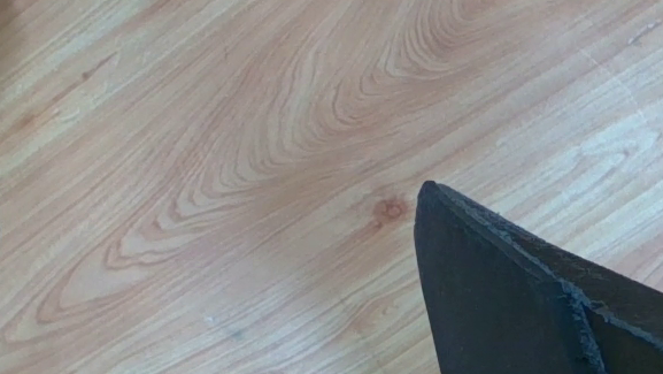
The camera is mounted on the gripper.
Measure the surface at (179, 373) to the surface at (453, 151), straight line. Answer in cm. 15.9 cm.
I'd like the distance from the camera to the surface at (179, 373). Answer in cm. 34.6 cm.
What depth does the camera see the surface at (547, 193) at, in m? 0.341 m.
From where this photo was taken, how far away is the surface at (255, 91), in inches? 13.7 in.
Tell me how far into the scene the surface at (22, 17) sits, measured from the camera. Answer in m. 0.356 m.
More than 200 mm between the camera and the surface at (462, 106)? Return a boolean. True
